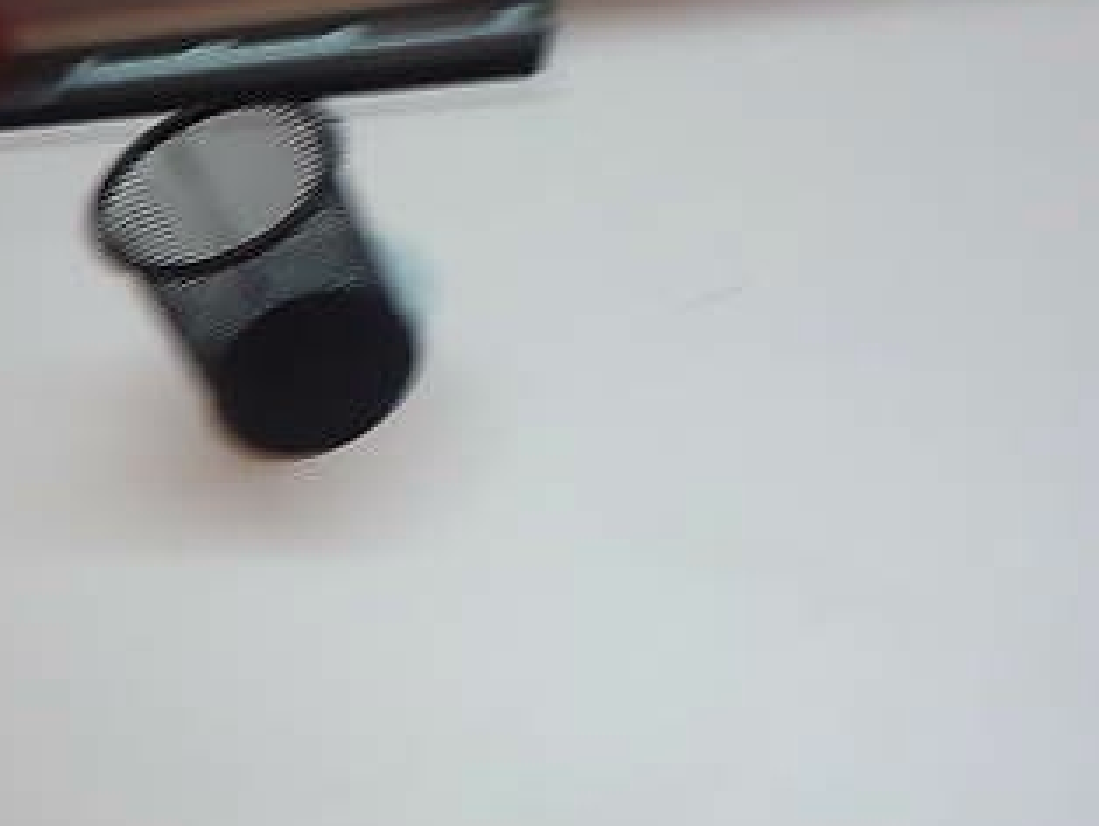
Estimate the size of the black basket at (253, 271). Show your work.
Real size ≈ 12.9 cm
Edges: (170, 121), (380, 423)
Apparent size = √((380 - 170)² + (423 - 121)²) = 368 px
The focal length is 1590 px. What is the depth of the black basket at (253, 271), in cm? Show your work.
Depth = focal length × real size / apparent size = 1590 × 12.9 / 368 = 55.7 cm
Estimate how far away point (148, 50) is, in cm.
79.4
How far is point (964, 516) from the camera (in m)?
0.459
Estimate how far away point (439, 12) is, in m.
0.728
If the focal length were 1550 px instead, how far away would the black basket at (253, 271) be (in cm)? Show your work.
Depth = focal length × real size / apparent size = 1550 × 12.9 / 368 = 54.3 cm
